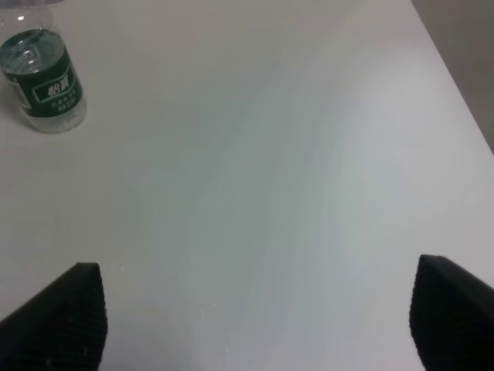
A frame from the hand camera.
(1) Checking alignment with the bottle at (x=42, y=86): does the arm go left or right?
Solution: left
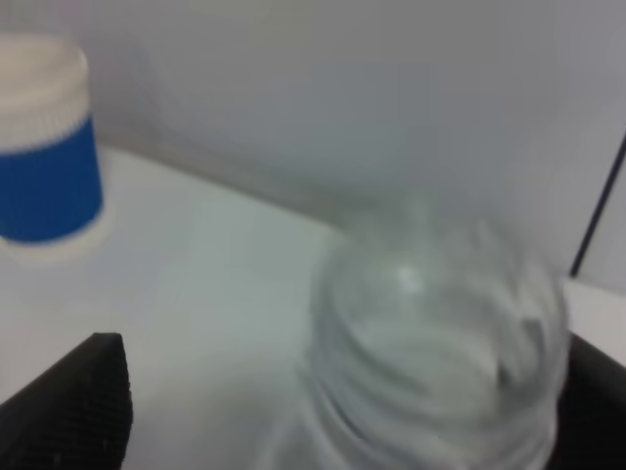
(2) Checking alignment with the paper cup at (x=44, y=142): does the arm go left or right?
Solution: left
